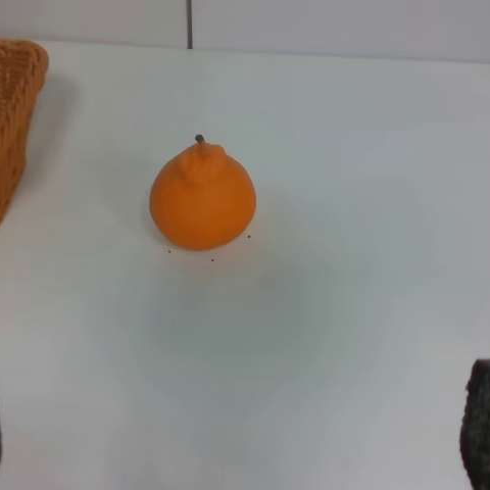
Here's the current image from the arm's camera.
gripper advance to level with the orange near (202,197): 13.2 inches.
